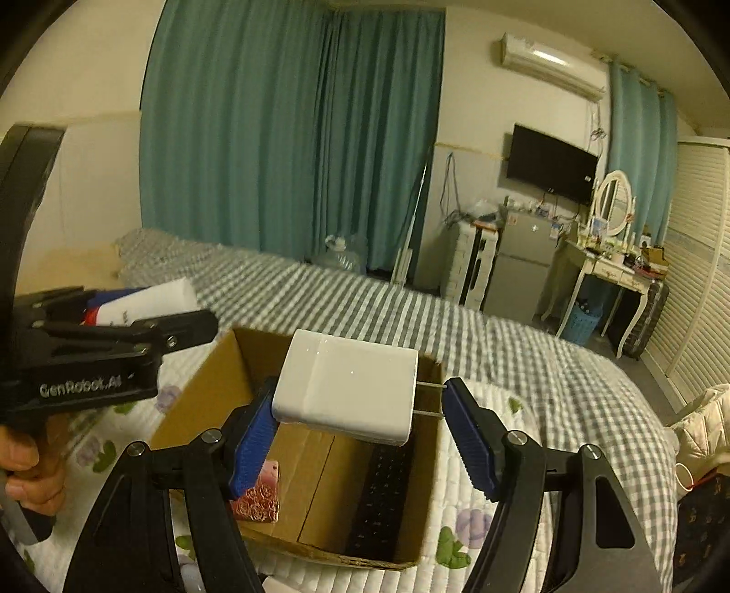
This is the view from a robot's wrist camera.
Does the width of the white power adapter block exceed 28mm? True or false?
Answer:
true
